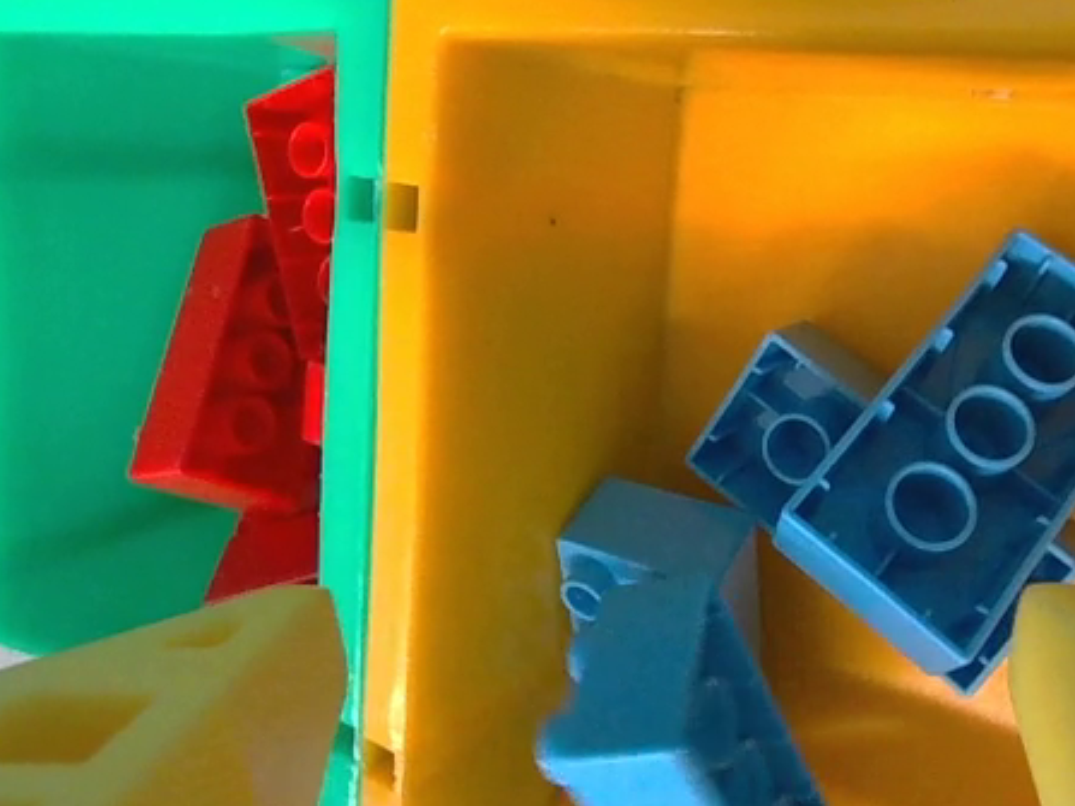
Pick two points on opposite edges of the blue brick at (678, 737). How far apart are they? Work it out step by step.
Real size ≈ 3.5 cm
Edges: (568, 793), (768, 693)
Size in the image = √((768 − 568)² + (793 − 693)²) = 224 px
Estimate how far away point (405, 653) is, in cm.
14.4
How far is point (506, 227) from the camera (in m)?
0.149
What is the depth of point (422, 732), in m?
0.149
